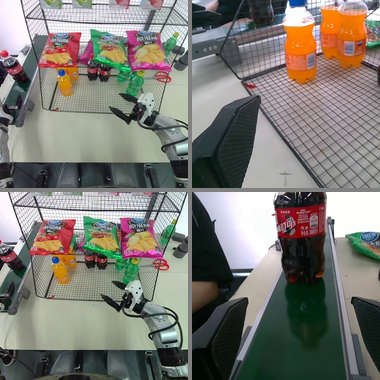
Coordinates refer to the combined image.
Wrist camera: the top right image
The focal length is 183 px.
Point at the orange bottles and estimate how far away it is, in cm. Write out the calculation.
Location: (300, 44)
Edges: (285, 40), (314, 38)
Apparent span = sqrt((314 - 285)**2 + (40 - 38)**2) = 29 px
Physical span ~ 5.4 cm
Depth = focal length * physical span / apparent span = 183 * 5.4 / 29 = 34.1 cm
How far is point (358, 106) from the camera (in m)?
0.308
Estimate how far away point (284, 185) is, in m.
0.208
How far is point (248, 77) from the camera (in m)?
0.402
